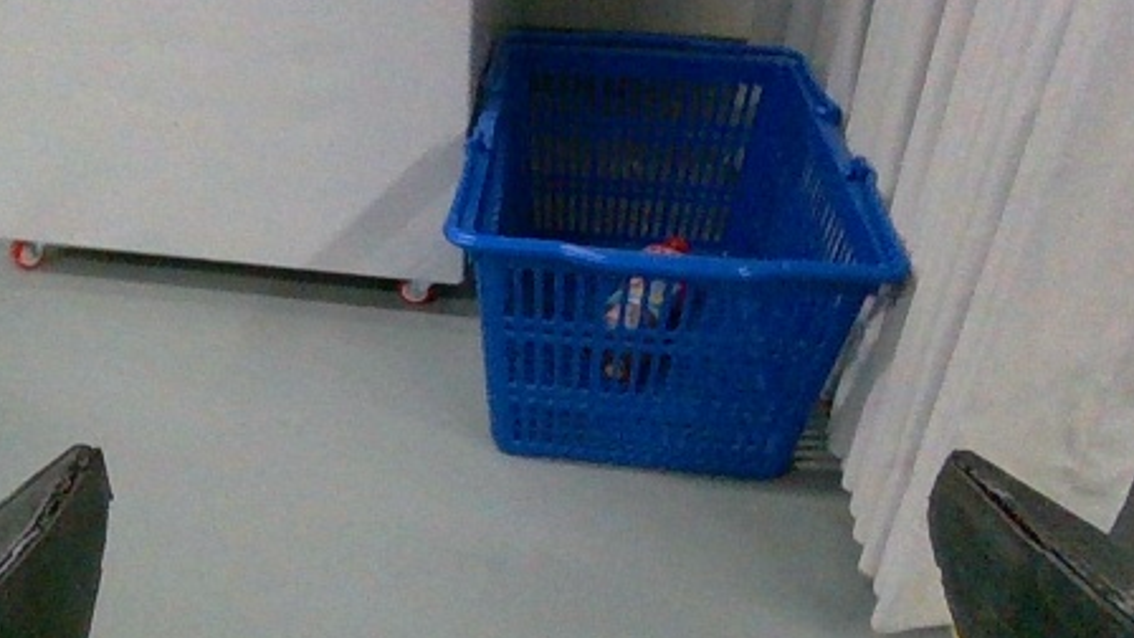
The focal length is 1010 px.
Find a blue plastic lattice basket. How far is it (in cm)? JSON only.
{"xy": [583, 368], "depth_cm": 84.5}
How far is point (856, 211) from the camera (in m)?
0.78
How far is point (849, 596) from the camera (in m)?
0.77
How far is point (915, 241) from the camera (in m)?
0.71
